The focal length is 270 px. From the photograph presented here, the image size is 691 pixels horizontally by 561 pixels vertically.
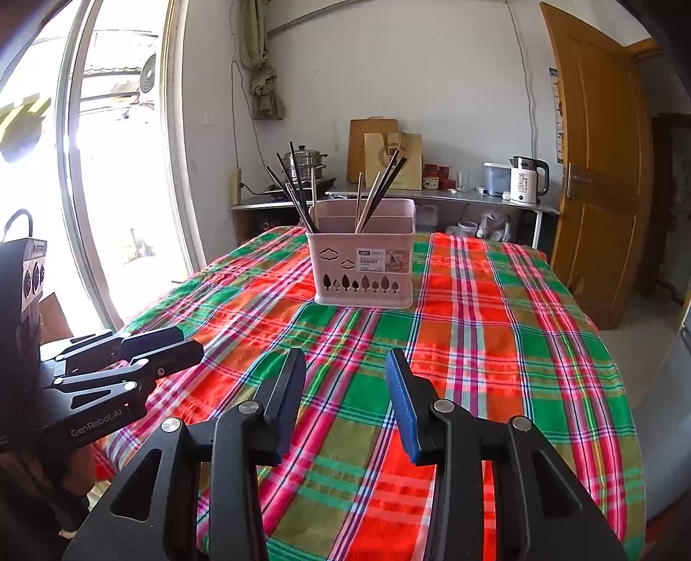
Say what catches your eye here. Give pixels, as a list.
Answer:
- bright window (108, 173)

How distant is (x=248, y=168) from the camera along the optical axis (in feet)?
5.123

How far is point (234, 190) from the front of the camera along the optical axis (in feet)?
4.826

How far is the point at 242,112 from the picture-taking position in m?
1.356

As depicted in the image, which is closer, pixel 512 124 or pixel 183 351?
pixel 183 351

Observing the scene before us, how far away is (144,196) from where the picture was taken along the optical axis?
88.79 inches

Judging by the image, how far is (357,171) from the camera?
158.7 cm

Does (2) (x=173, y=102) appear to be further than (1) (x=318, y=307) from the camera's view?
Yes

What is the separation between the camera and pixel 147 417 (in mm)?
207

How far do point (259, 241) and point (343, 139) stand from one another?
125.2 cm

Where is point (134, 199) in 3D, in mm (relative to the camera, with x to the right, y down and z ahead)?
(-2394, -1040, 2214)

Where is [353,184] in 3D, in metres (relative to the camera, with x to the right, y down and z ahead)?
(0.060, -0.665, 1.582)

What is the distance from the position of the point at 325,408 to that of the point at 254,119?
1.907 meters

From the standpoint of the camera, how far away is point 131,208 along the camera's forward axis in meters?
2.402

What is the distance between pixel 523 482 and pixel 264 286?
45.2 centimetres

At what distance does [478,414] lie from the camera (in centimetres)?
20.4

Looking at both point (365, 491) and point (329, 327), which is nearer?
point (365, 491)

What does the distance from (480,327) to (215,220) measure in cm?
152.5
